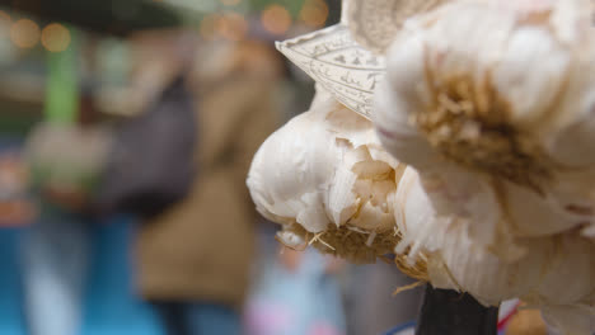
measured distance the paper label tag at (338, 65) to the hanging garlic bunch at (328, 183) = 43 mm
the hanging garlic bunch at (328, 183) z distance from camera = 305 mm
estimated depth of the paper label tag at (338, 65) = 315 mm
